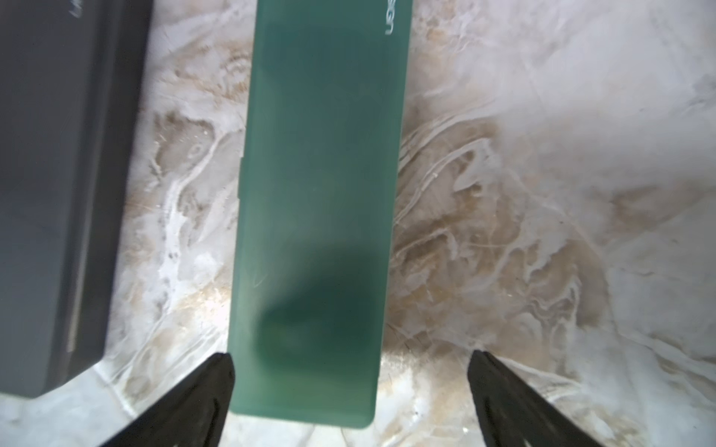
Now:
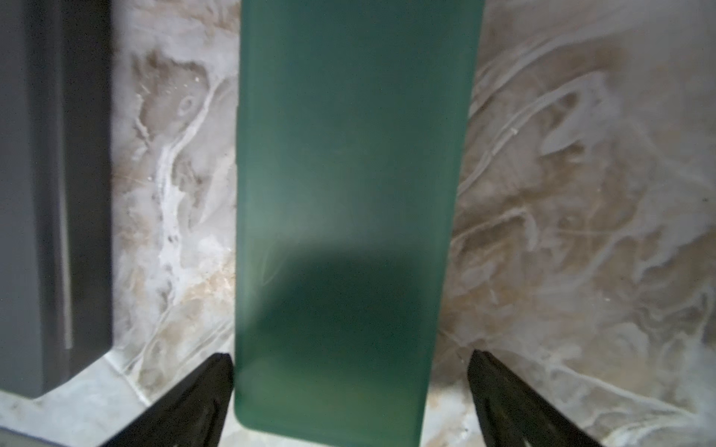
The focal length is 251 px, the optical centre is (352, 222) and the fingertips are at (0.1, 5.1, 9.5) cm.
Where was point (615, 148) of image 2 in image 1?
[501, 187]
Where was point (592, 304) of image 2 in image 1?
[500, 299]
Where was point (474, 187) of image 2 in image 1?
[411, 214]
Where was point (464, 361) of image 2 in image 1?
[411, 351]
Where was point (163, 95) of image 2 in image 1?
[177, 143]
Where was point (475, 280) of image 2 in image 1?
[415, 283]
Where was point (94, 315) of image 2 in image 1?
[95, 323]
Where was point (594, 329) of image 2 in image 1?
[503, 319]
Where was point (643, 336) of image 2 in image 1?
[537, 323]
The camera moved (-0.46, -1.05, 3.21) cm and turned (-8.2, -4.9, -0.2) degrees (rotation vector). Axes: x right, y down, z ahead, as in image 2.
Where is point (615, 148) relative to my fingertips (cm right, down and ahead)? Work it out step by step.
Match in image 1: (501, 187)
Lens distortion: small
With the camera's turn undone = (501, 187) rotated by (8.2, 4.9, 0.2) degrees = (537, 147)
Shift in x = 537 - 615 = -78 px
Pixels from centre = 537 - 352 = 185 px
Depth = (focal length * move right - pixels from centre * move ahead) / shift = (251 * (-0.46) - 185 * 3.21) / (-78) = (-115.46 - 593.85) / (-78) = -709.31 / (-78) = 9.1 cm
Right of the camera ~ 9.6 cm
Down from the camera ~ -2.5 cm
From the fingertips = (right, down, depth) - fingertips = (9.6, -2.5, 9.1) - (0.1, 5.1, 9.5) = (9.5, -7.6, -0.4) cm
Between the fingers? no
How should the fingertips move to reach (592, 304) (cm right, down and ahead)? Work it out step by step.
Match in image 1: (500, 299)
Lens distortion: small
With the camera's turn undone = (500, 299) rotated by (8.2, 4.9, 0.2) degrees = (525, 265)
Shift in x = 525 - 592 = -67 px
Pixels from centre = 525 - 352 = 173 px
Depth = (focal length * move right - pixels from centre * move ahead) / shift = (251 * (-0.46) - 173 * 3.21) / (-67) = (-115.46 - 555.33) / (-67) = -670.79 / (-67) = 10.0 cm
Right of the camera ~ 9.6 cm
Down from the camera ~ 3.0 cm
From the fingertips = (right, down, depth) - fingertips = (9.6, 3.0, 10.0) - (0.1, 5.1, 9.5) = (9.5, -2.1, 0.5) cm
Between the fingers? no
